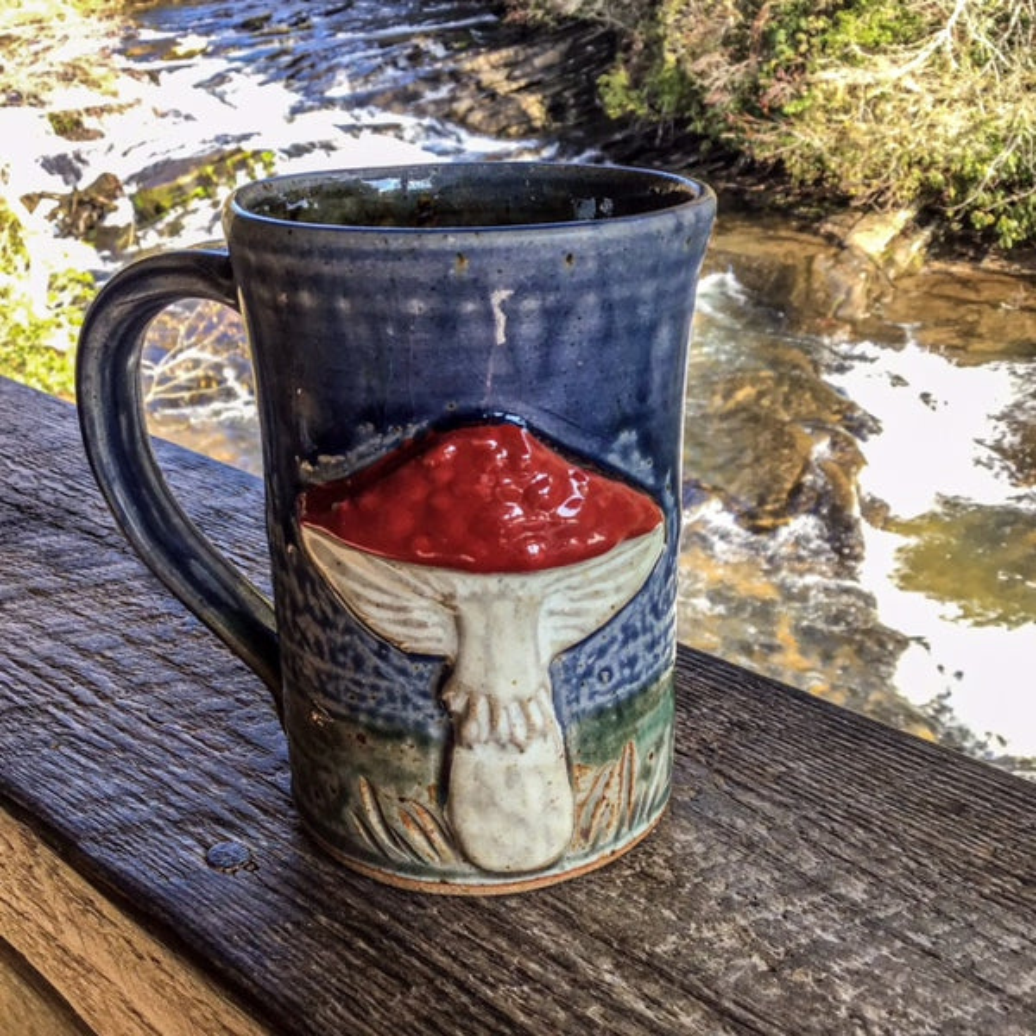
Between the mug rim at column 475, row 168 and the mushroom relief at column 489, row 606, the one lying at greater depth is the mug rim.
